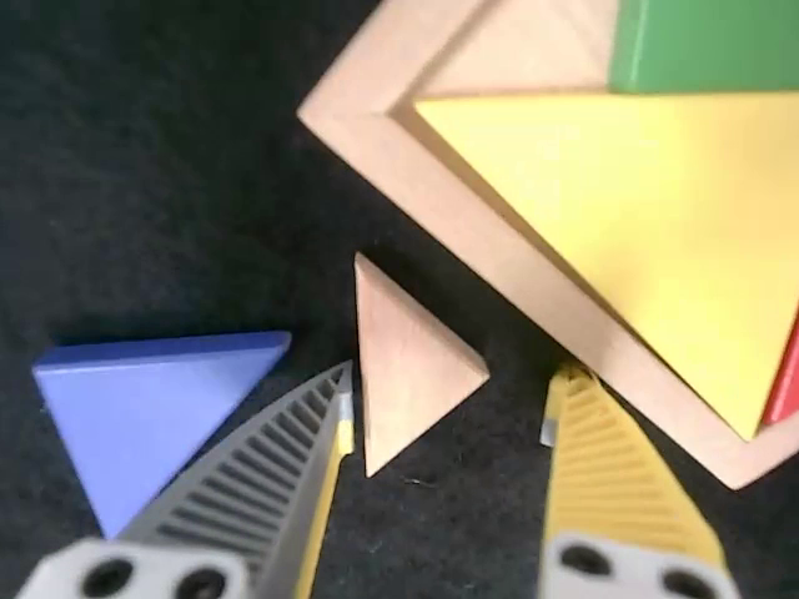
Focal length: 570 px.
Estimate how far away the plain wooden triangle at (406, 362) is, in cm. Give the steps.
Physical size ~ 2.4 cm
Edge pixels: (360, 365), (482, 358)
Apparent size = sqrt((482 - 360)**2 + (365 - 358)**2) = 122 px
Depth = focal length * physical size / apparent size = 570 * 2.4 / 122 = 11.2 cm
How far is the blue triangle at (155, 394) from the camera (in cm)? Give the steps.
Physical size ~ 2.7 cm
Edge pixels: (100, 343), (204, 441)
Apparent size = sqrt((204 - 100)**2 + (441 - 343)**2) = 143 px
Depth = focal length * physical size / apparent size = 570 * 2.7 / 143 = 10.8 cm
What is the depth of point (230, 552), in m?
0.077
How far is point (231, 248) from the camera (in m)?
0.100
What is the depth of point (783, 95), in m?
0.088
